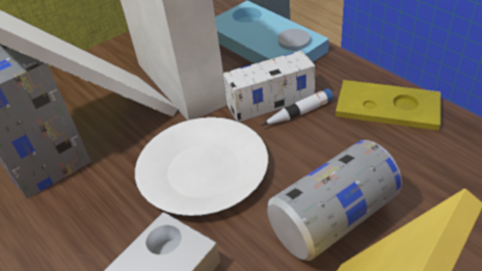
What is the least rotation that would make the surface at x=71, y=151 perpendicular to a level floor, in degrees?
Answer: 0 deg
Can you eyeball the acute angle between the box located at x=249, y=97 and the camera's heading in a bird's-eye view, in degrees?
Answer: 74 deg
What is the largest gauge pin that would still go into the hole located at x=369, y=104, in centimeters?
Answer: 1.7 centimeters
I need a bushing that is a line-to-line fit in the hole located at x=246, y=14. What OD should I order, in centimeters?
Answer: 4.6 centimeters
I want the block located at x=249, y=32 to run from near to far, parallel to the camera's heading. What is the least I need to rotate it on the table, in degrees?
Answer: 38 deg
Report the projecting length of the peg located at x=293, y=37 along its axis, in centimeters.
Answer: 0.7 centimeters
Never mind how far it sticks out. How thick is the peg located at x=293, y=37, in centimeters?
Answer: 4.6 centimeters
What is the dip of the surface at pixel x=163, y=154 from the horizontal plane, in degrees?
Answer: 24 deg
